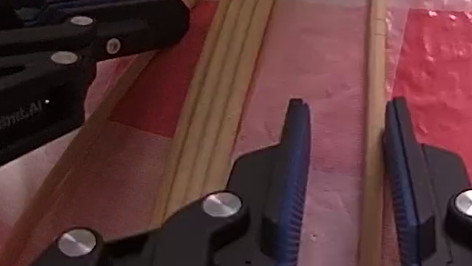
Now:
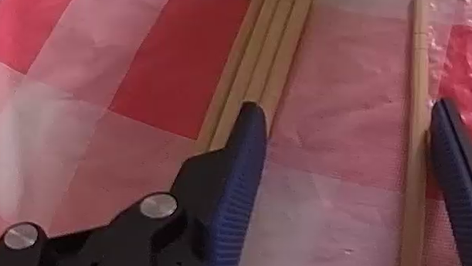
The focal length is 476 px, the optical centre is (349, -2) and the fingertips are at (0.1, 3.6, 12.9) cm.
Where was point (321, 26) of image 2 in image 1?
[284, 19]
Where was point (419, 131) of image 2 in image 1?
[376, 118]
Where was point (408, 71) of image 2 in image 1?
[366, 58]
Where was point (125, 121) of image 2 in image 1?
[113, 126]
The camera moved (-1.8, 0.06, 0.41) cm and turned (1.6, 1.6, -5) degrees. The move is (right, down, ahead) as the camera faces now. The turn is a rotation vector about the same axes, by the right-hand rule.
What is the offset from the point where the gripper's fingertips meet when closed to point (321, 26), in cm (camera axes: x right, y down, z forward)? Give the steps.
Same point in image 1: (284, 19)
Lens distortion: small
Corrected for the turn = (284, 19) rotated by (-1.6, -1.6, 5) degrees = (268, 26)
Disparity in x = 268 - 321 = -53 px
Pixels from centre = 268 - 349 = -81 px
Depth = (focal length * move right - pixels from centre * move ahead) / disparity = (476 * (-1.8) - (-81) * 0.41) / (-53) = (-856.8 - (-33.21)) / (-53) = -823.59 / (-53) = 15.5 cm
Right of the camera = (x - centre x) * depth / focal length = (321 - 349) * 15.5 / 476 = -0.9 cm
Down from the camera = (y - centre y) * depth / focal length = (26 - (-2)) * 15.5 / 476 = 0.9 cm
Offset = (right, down, depth) - fingertips = (-0.9, 0.9, 15.5) - (0.1, 3.6, 12.9) = (-1.0, -2.7, 2.6) cm
Between the fingers? no
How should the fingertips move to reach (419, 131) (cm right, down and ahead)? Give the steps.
Same point in image 1: (376, 118)
Lens distortion: small
Corrected for the turn = (376, 118) rotated by (-1.6, -1.6, 5) degrees = (352, 133)
Disparity in x = 352 - 419 = -67 px
Pixels from centre = 352 - 349 = 3 px
Depth = (focal length * move right - pixels from centre * move ahead) / disparity = (476 * (-1.8) - 3 * 0.41) / (-67) = (-856.8 - 1.23) / (-67) = -858.03 / (-67) = 12.8 cm
Right of the camera = (x - centre x) * depth / focal length = (419 - 349) * 12.8 / 476 = 1.9 cm
Down from the camera = (y - centre y) * depth / focal length = (131 - (-2)) * 12.8 / 476 = 3.6 cm
Offset = (right, down, depth) - fingertips = (1.9, 3.6, 12.8) - (0.1, 3.6, 12.9) = (1.8, 0.0, -0.1) cm
Between the fingers? yes
